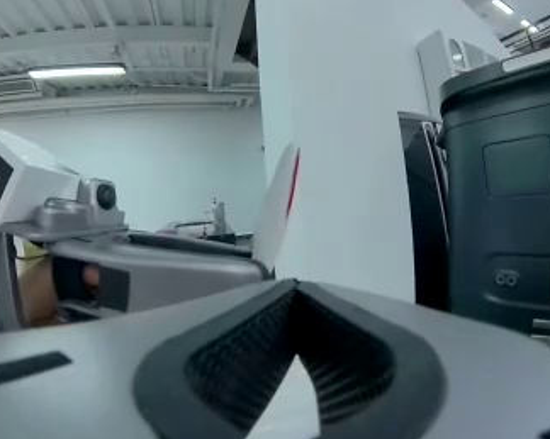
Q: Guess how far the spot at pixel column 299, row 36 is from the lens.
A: It's about 14.8 inches away.
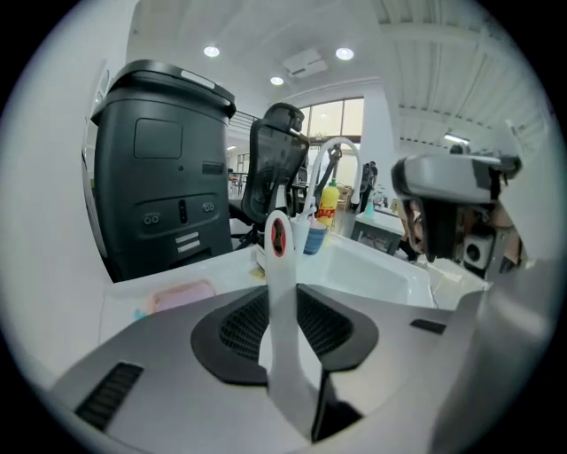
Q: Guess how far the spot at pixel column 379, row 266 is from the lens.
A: It's about 14.3 inches away.
